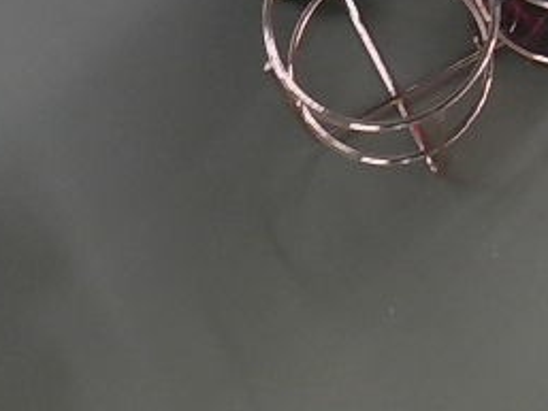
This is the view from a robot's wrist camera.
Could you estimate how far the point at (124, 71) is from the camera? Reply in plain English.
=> It's about 19.2 in away.
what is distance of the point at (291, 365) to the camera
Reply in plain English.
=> Estimated at 17.7 in.
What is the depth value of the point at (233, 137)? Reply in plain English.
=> The point at (233, 137) sits about 18.6 in away.
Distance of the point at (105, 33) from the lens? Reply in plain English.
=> Roughly 19.4 in from the viewpoint.
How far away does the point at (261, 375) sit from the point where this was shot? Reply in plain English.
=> 17.8 in or so.
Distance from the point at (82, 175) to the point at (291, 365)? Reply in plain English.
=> Around 5.3 in.
